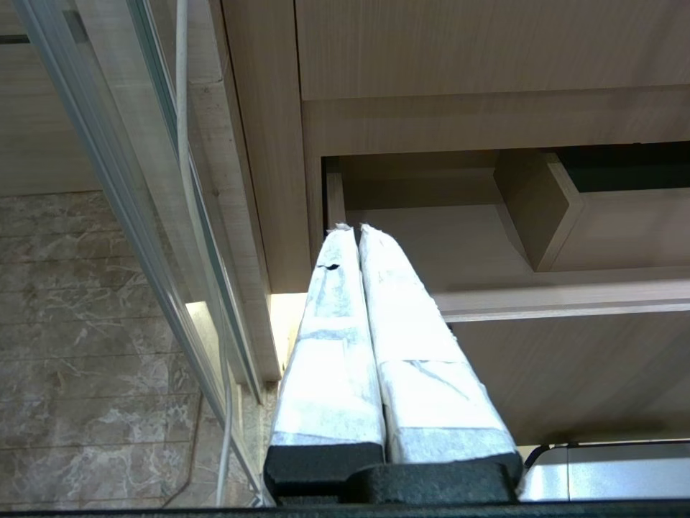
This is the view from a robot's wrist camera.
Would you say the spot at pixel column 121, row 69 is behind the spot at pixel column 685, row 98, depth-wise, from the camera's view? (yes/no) No
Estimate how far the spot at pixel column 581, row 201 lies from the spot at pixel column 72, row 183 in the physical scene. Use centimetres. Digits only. 106.5
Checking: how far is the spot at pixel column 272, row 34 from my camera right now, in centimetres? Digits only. 39.4
